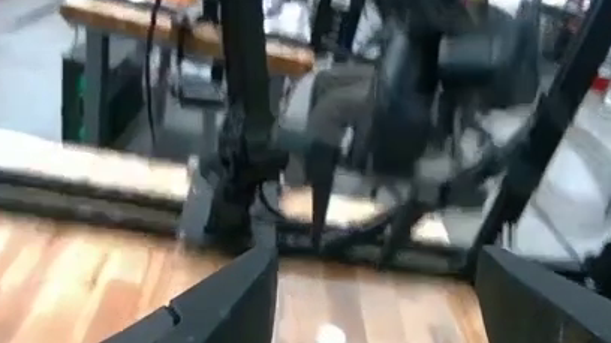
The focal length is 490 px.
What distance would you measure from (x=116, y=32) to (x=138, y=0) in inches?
6.45

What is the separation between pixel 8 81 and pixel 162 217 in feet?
8.485

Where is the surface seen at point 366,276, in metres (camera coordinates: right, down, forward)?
(0.081, 0.140, 0.638)

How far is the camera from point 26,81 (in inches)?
109.76

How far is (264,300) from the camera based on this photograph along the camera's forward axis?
0.092 m

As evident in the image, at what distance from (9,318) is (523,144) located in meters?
0.582

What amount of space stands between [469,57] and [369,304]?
0.334 metres

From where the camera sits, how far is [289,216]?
68.2 cm

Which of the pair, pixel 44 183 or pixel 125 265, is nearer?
pixel 125 265

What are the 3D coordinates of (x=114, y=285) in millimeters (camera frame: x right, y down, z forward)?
(-206, 124, 537)

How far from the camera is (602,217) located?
2.862 metres

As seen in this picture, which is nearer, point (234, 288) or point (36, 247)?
point (234, 288)

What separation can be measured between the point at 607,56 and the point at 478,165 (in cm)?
25.6

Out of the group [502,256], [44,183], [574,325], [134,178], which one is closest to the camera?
[574,325]

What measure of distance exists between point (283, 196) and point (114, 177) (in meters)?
0.239

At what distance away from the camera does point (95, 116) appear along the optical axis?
1684mm

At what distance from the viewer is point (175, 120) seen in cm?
247.4

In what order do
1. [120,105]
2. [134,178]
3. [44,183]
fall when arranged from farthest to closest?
[120,105] > [134,178] > [44,183]

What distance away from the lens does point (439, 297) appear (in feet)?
2.078

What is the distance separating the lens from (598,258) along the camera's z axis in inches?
28.73

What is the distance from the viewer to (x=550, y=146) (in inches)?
22.51

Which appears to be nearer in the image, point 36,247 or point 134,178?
point 36,247

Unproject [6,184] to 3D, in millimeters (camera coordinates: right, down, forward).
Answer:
(-370, 17, 628)
